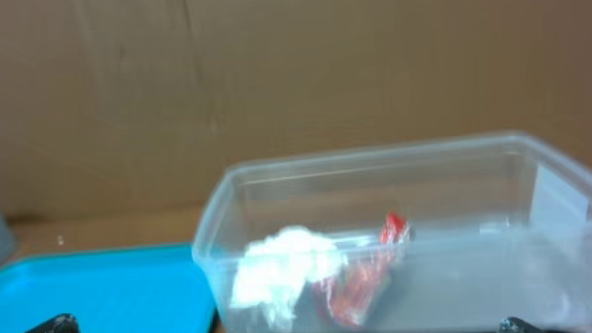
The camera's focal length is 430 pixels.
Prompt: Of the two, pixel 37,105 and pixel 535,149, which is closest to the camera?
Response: Pixel 535,149.

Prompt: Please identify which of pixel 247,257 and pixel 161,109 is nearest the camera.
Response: Pixel 247,257.

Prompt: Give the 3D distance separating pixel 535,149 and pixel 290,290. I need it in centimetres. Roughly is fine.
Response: 28 cm.

